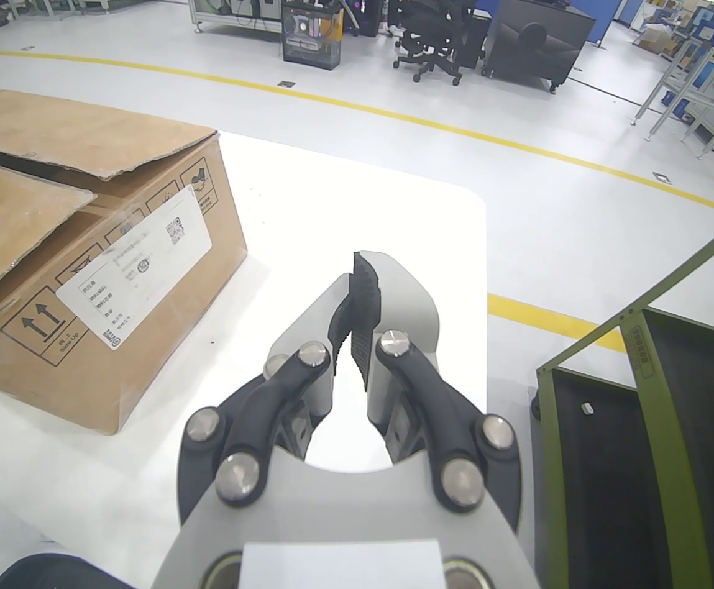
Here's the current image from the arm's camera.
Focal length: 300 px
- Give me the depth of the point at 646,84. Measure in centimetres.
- Around 339.8 centimetres
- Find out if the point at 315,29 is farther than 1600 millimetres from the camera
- Yes
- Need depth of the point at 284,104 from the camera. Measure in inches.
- Around 78.6 inches
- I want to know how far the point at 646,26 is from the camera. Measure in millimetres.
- Around 4279 millimetres
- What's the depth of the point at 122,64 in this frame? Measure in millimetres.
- Around 2182 millimetres
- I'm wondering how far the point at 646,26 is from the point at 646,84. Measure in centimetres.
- Around 242.1 centimetres
